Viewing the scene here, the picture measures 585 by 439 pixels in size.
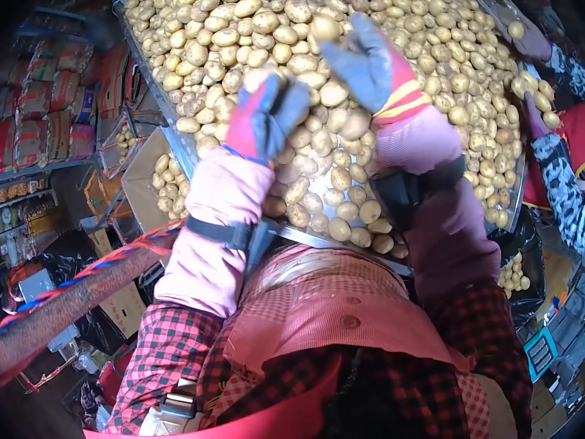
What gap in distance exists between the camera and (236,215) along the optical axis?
265 mm

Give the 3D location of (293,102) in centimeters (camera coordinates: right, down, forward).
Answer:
(0.0, -16.7, 29.2)

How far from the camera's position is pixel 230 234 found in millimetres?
274

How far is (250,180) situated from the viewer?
25.6cm

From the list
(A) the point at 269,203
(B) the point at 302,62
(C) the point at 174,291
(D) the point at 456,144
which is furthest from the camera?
(A) the point at 269,203

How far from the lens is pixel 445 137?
182 millimetres

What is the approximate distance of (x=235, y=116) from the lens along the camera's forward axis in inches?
10.12

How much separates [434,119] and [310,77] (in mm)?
254

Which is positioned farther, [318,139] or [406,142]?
[318,139]

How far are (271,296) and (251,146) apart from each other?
19.5 cm

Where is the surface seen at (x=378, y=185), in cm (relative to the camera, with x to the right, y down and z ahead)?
(8.8, -3.5, 21.8)

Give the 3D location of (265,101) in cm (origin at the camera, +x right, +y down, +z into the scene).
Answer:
(-3.3, -13.6, 23.5)

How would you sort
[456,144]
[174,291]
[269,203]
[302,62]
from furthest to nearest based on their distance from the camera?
[269,203] > [302,62] > [174,291] > [456,144]

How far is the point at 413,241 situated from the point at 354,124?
0.242m

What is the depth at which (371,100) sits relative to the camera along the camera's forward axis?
8.54 inches

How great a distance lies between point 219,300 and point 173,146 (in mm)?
418

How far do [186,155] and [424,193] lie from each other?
1.628ft

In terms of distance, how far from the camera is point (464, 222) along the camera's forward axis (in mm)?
188

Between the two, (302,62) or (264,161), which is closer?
(264,161)

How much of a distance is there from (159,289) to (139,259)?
5.6 cm

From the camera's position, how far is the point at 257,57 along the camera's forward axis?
0.330 m

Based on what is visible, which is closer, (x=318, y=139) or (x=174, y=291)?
(x=174, y=291)

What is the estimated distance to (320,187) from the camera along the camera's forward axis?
49.9 centimetres
